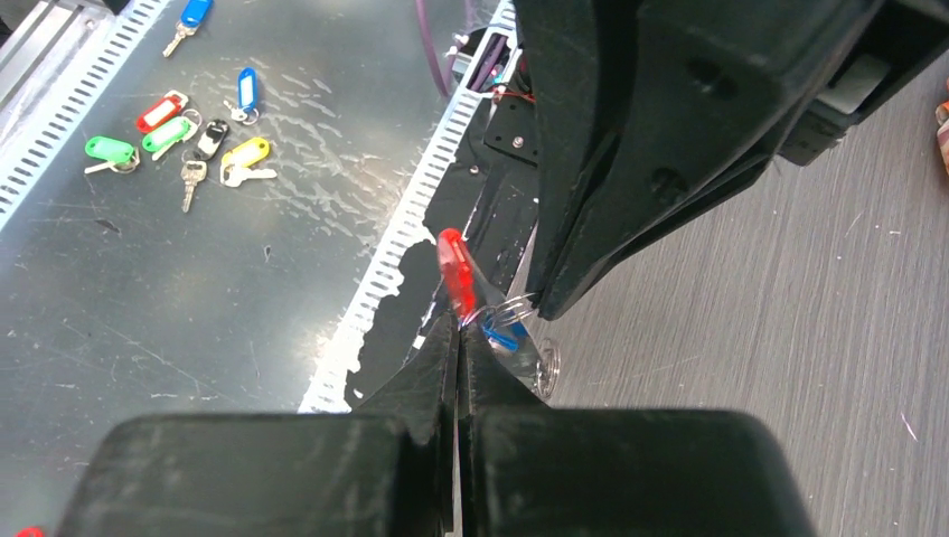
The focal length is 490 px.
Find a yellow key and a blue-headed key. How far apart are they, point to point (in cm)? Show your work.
Yellow key: at (252, 151), depth ~ 47.3 cm
Blue-headed key: at (182, 34), depth ~ 51.3 cm
Difference in the image plane ~ 16.6 cm
Depth difference = 51.3 - 47.3 = 4.0 cm
Distance = sqrt(difference in the image plane**2 + depth difference**2) = sqrt(16.6**2 + 4.0**2) = 17.1 cm
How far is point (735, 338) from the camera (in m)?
0.442
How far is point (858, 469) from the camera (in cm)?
41.3
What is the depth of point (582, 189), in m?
0.117
